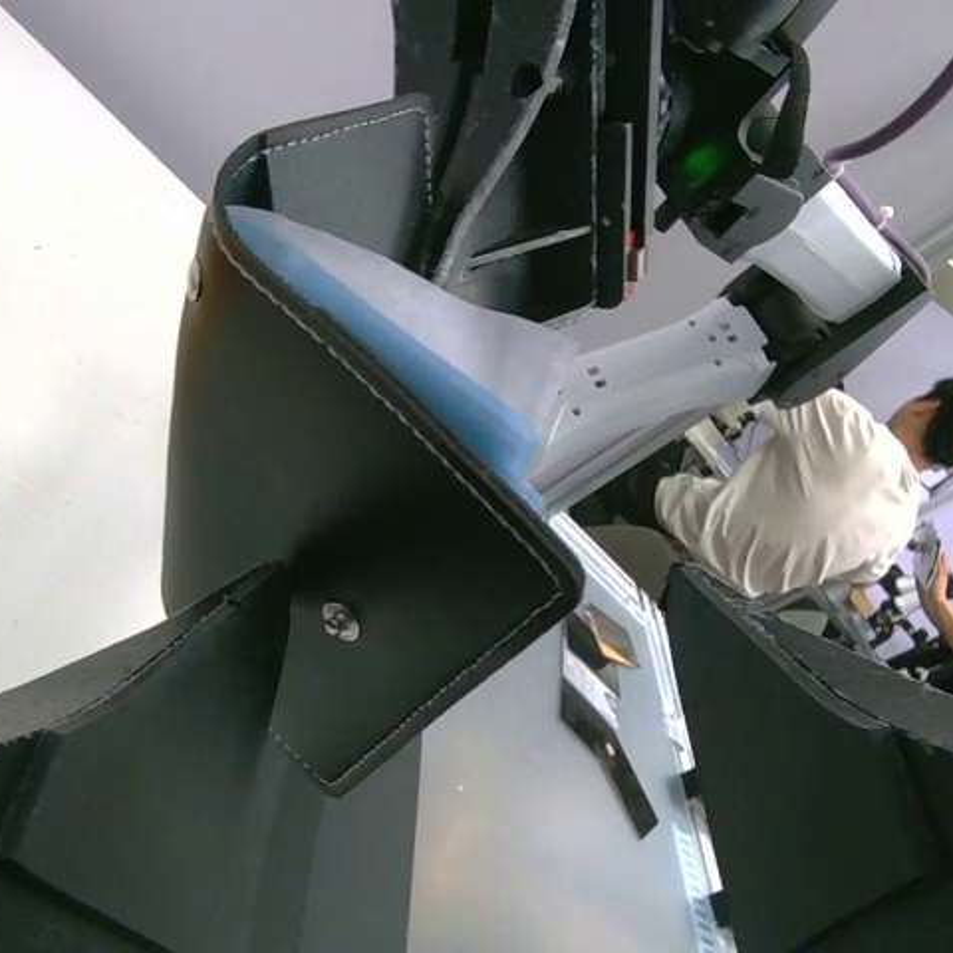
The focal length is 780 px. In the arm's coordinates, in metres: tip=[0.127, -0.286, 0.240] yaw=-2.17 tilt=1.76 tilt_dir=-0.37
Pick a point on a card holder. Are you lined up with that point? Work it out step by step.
Card holder: pixel (312, 465)
Going straight down, the gripper lands: left of the image
Offset right in the image ≈ -0.041 m, after correcting for the viewing angle (in raw pixels, the point is right of the landing spot)
Offset up in the image ≈ -0.014 m
Image right, in the arm's axes = (cos(yaw), sin(yaw)) = (cos(-2.17), sin(-2.17)) = (-0.564, -0.826)
Image up, in the arm's axes = (-sin(yaw), cos(yaw)) = (0.826, -0.564)
Move = offset right × image right + offset up × image up = -0.041 × (-0.564, -0.826) + (-0.014) × (0.826, -0.564) = (0.012, 0.042) m
Target = tip + move = (0.127, -0.286) + (0.012, 0.042) = (0.139, -0.244) m
Distance to move = √(0.012² + 0.042²) = 0.044 m
Lined up (within 0.02 m)? 0.044 ≥ 0.02, so no
